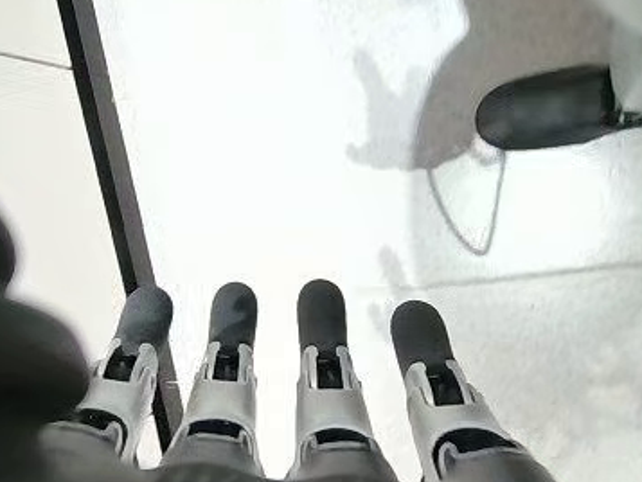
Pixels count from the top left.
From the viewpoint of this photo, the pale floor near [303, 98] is 60.6cm away.
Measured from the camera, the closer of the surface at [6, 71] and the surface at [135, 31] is the surface at [6, 71].
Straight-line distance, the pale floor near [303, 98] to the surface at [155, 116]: 18.1cm.
